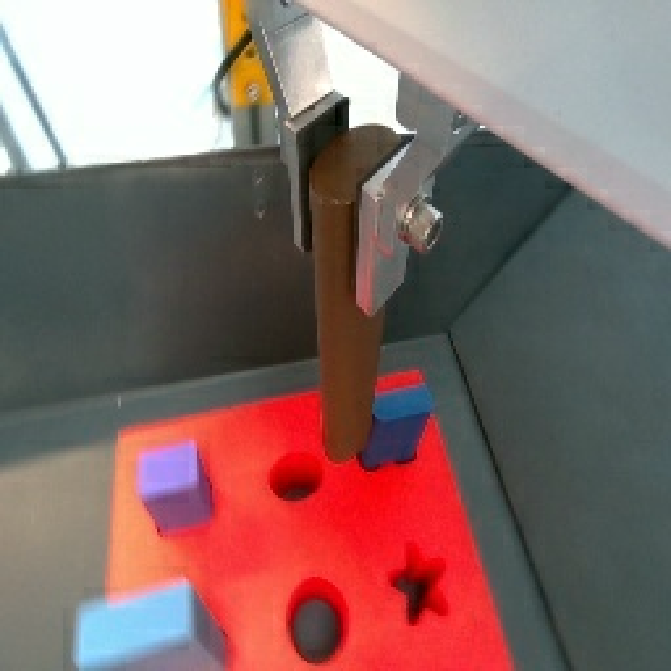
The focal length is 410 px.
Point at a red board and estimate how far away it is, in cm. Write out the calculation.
Position in the image: (360, 533)
Edge pixels: (111, 532), (470, 532)
Size in the image = 470 - 111 = 359 px
Physical size ≈ 23.4 cm
Distance = focal length × physical size / size in the image = 410 × 23.4 / 359 = 26.7 cm
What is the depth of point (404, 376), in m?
0.326
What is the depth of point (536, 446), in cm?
32.5
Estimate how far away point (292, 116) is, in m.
0.129
